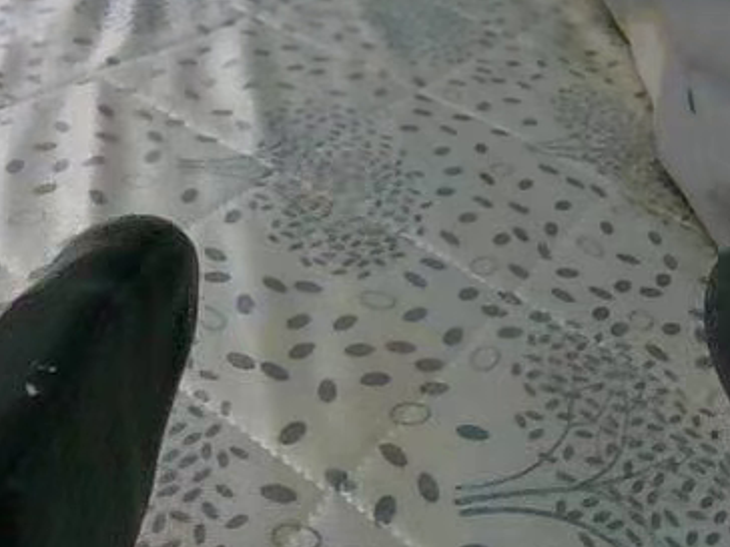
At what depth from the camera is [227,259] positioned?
0.277 meters

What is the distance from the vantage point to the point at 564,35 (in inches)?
18.50

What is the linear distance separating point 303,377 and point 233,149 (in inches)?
4.75

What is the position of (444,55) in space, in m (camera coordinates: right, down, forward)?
(0.042, -0.114, 0.421)

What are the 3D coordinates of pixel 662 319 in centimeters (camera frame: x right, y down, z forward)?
(10.6, 1.6, 28.8)

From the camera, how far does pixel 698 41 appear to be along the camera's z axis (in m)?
0.342

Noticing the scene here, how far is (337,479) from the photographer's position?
0.220 m

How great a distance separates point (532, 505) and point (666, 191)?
189 millimetres

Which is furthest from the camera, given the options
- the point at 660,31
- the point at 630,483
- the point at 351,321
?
the point at 660,31

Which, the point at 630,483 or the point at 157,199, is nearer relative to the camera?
the point at 630,483

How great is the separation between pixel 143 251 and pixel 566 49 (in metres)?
0.411

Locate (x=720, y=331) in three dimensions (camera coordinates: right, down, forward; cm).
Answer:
(4.4, 0.7, 9.9)

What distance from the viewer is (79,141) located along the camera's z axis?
0.317 m

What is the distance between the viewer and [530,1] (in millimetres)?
499

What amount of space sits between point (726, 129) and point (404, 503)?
0.197 metres

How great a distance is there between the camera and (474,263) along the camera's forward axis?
0.966 feet

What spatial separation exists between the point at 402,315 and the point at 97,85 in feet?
0.577

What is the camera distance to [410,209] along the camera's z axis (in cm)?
31.3

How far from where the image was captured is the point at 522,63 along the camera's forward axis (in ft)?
1.411

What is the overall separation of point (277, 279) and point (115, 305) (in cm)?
19.5

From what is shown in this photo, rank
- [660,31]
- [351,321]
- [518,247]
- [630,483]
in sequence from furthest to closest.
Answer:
[660,31] → [518,247] → [351,321] → [630,483]

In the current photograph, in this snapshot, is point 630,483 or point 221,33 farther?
point 221,33
